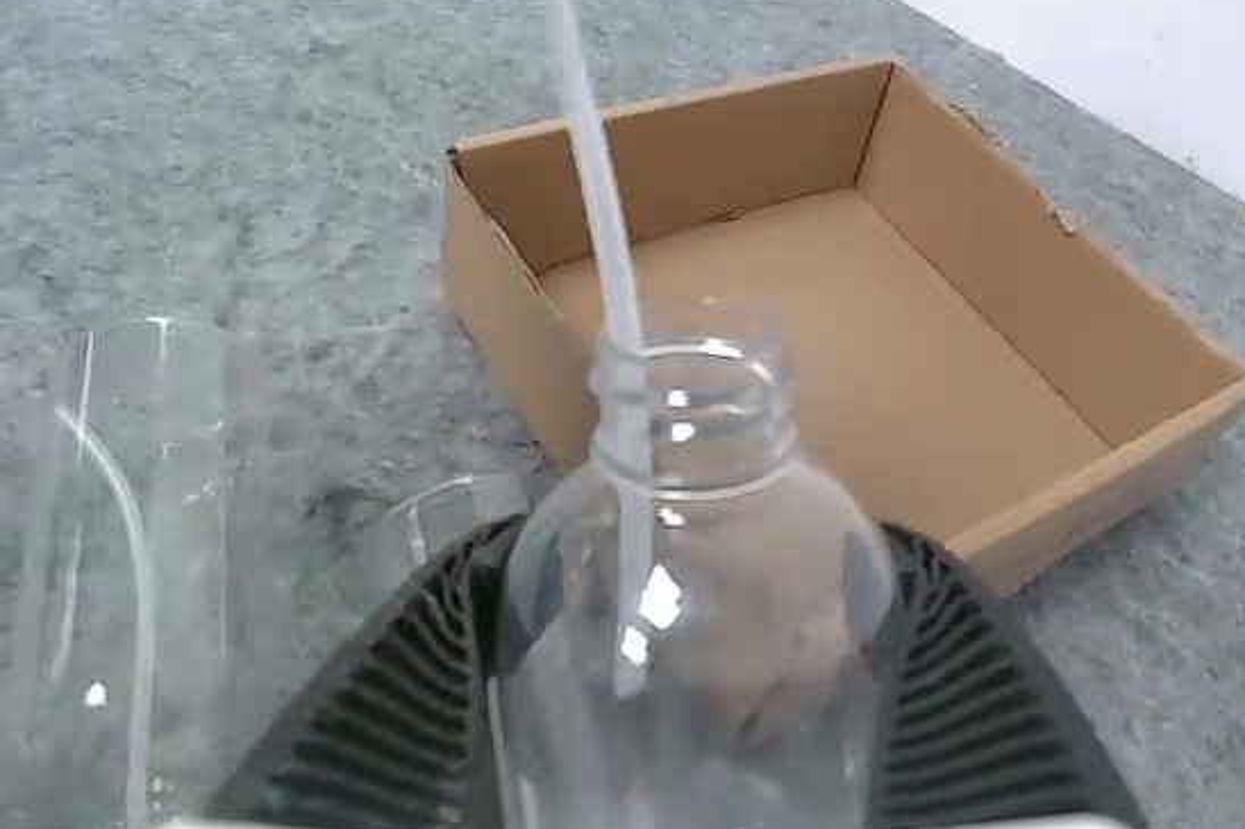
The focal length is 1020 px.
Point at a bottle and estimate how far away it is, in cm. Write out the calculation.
Position in the image: (723, 768)
Endpoints: (505, 589), (893, 589)
Apparent size = 893 - 505 = 388 px
Physical size ≈ 4.1 cm
Depth = focal length · physical size / apparent size = 1020 · 4.1 / 388 = 10.8 cm
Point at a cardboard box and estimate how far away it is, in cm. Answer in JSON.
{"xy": [1007, 389], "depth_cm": 30.6}
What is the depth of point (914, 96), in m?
0.32
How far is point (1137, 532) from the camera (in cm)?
28.2
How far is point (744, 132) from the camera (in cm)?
31.2
